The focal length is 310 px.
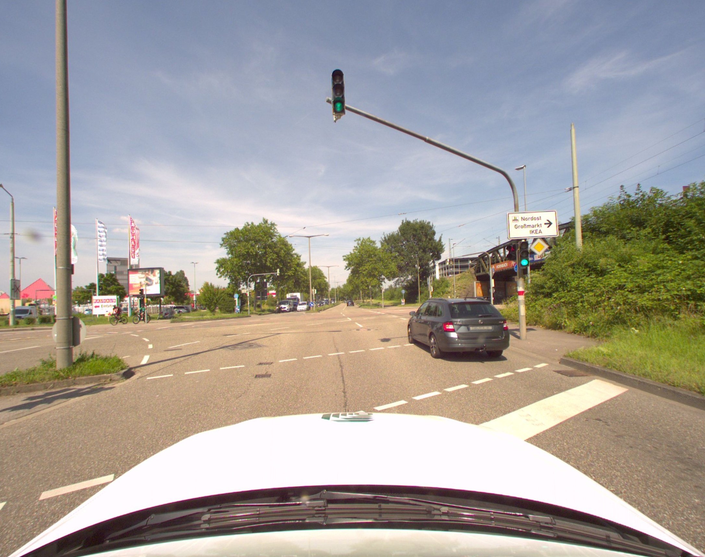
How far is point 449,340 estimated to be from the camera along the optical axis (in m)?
6.92

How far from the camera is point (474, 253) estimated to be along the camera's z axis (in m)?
37.0

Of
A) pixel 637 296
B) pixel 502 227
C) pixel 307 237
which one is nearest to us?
pixel 637 296

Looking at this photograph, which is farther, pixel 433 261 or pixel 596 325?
pixel 433 261

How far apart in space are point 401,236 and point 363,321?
4539 cm

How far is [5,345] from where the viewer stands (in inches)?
491

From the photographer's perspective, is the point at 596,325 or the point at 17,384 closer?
the point at 17,384

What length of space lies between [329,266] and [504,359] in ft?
240

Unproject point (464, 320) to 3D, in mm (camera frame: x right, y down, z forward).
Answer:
(2398, 911, 6844)

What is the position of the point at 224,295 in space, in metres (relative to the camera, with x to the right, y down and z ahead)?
(-20.85, 2.83, 49.77)

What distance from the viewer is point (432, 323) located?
25.8 ft

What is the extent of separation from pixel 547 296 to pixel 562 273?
1185 mm

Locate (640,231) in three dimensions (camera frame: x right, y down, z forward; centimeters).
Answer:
(1275, -205, 1449)

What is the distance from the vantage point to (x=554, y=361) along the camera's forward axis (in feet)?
23.3

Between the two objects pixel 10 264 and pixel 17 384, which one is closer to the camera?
pixel 17 384

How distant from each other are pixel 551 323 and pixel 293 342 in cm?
1032

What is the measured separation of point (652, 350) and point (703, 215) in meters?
10.4

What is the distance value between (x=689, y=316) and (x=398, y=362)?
296 inches

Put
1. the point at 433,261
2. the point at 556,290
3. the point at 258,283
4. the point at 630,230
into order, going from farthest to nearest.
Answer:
the point at 433,261 > the point at 258,283 > the point at 630,230 > the point at 556,290

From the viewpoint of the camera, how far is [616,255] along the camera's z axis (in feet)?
43.3

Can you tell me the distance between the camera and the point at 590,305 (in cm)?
1217

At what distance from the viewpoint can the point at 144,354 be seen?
350 inches

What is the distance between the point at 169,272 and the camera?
48.4 meters
